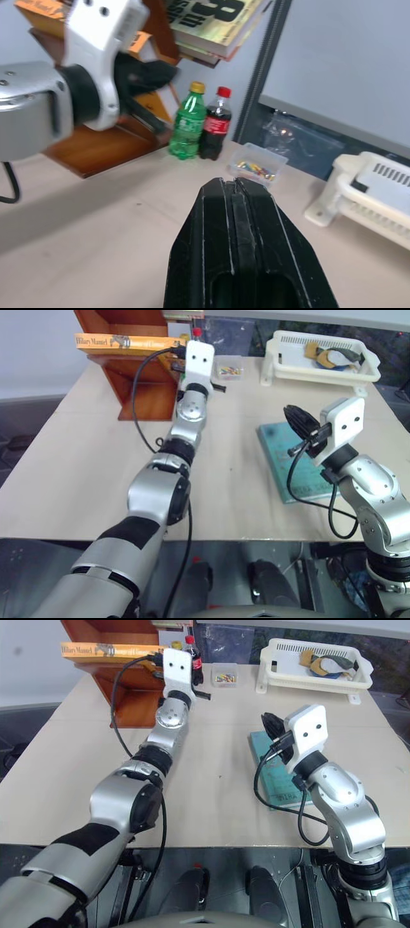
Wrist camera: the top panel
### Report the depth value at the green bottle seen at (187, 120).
I'd estimate 55.2 centimetres.

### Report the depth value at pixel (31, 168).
I'd estimate 42.2 centimetres.

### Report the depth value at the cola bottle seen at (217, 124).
I'd estimate 58.3 centimetres.

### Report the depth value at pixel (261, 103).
I'd estimate 91.4 centimetres.

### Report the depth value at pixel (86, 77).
I'd estimate 22.9 centimetres.

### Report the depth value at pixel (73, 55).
I'd estimate 23.4 centimetres.

